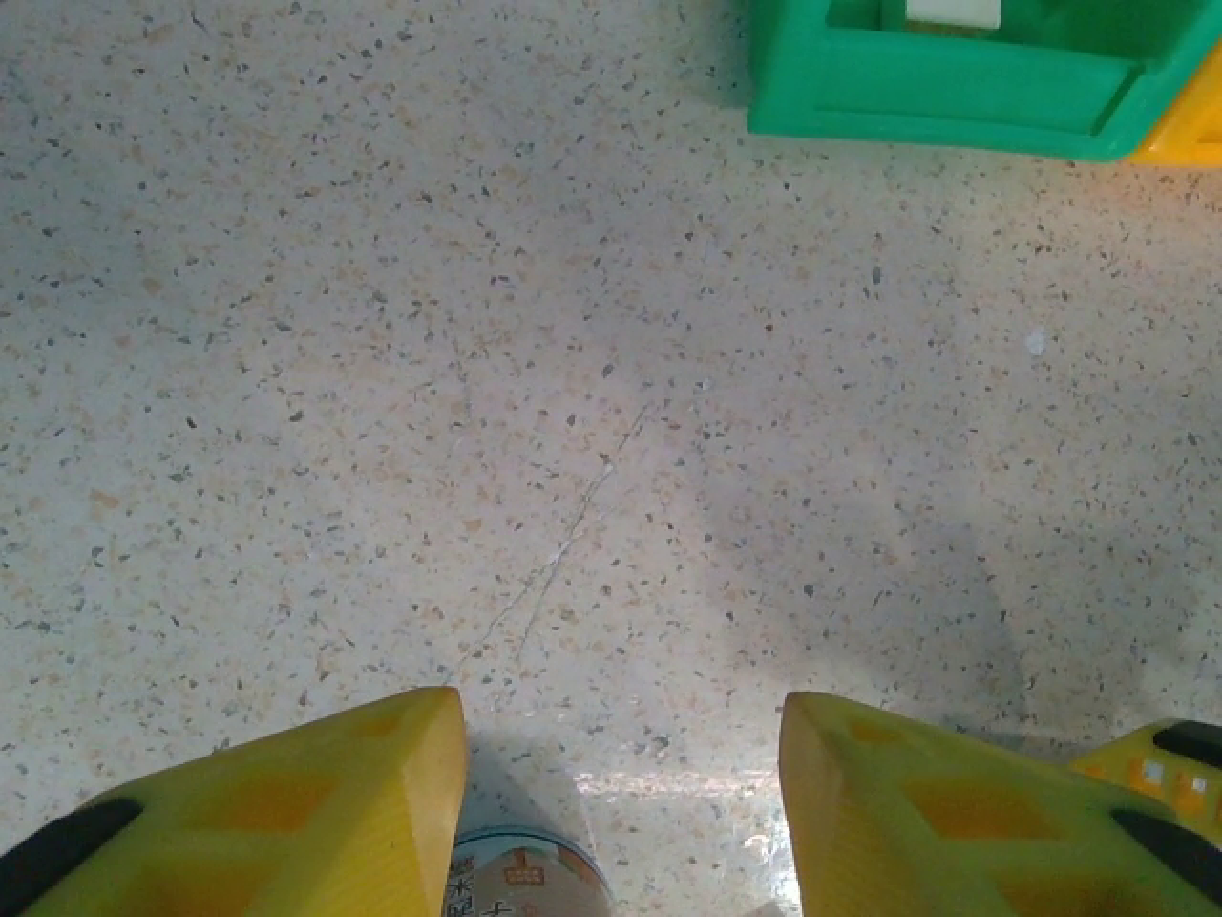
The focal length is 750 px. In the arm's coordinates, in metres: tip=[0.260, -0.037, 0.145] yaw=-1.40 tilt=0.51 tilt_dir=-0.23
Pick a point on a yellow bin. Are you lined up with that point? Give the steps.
Yellow bin: at (1186, 138)
Going straight down, the gripper lands at: (530, 567)
Error right in the image ≈ 0.191 m
Error up in the image ≈ 0.127 m
Image right, in the arm's axes = (cos(yaw), sin(yaw)) = (cos(-1.40), sin(-1.40)) = (0.170, -0.985)
Image up, in the arm's axes = (-sin(yaw), cos(yaw)) = (0.985, 0.170)
Move = error right * image right + error up * image up = 0.191 * (0.170, -0.985) + 0.127 * (0.985, 0.170) = (0.158, -0.167) m
Goal = tip + move = (0.260, -0.037) + (0.158, -0.167) = (0.418, -0.204) m
Distance to move = sqrt(0.158^2 + (-0.167)^2) = 0.230 m
Lined up (within 0.02 m)? 0.230 >= 0.02, so no
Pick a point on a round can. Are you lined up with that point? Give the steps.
Round can: at (506, 870)
Going straight down, the gripper lands at: (530, 567)
Error right in the image ≈ -0.008 m
Error up in the image ≈ -0.083 m
Image right, in the arm's axes = (cos(yaw), sin(yaw)) = (cos(-1.40), sin(-1.40)) = (0.170, -0.985)
Image up, in the arm's axes = (-sin(yaw), cos(yaw)) = (0.985, 0.170)
Move = error right * image right + error up * image up = -0.008 * (0.170, -0.985) + (-0.083) * (0.985, 0.170) = (-0.083, -0.006) m
Goal = tip + move = (0.260, -0.037) + (-0.083, -0.006) = (0.177, -0.043) m
Distance to move = sqrt((-0.083)^2 + (-0.006)^2) = 0.083 m
Lined up (within 0.02 m)? 0.083 >= 0.02, so no
